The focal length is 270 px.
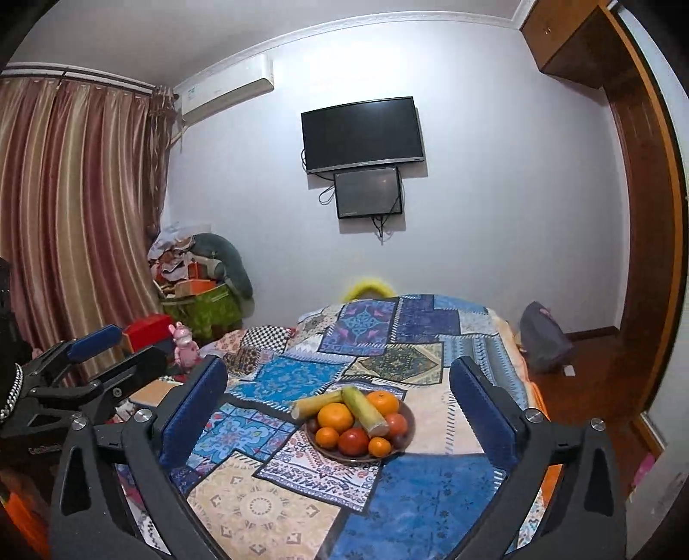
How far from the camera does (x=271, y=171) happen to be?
66.09 inches

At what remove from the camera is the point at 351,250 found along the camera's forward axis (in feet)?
5.53

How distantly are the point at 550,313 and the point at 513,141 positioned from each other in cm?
119.5

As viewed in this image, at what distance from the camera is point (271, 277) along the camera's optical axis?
1.86 metres

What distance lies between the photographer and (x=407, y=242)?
62.46 inches

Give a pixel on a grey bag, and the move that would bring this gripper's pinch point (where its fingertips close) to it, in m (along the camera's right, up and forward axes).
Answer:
(545,340), offset (1.248, -0.293, 1.088)

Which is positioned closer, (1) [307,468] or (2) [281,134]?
(1) [307,468]

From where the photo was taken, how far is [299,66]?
1.42m

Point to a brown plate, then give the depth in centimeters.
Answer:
(345, 458), 35.3 centimeters

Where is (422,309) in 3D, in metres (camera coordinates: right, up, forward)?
(0.286, -0.081, 0.870)

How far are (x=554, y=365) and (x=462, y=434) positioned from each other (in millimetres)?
1374

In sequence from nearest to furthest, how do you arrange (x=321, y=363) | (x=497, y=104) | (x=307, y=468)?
(x=307, y=468) → (x=321, y=363) → (x=497, y=104)

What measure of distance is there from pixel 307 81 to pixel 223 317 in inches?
69.52

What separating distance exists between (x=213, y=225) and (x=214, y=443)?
184.0 cm

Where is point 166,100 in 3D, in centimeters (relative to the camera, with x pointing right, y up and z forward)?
(-151.9, 164.6, 155.7)

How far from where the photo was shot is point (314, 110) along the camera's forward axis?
1.44 m

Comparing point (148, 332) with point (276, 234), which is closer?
point (148, 332)

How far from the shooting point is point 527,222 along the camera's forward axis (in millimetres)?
1345

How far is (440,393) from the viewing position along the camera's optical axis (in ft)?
1.59
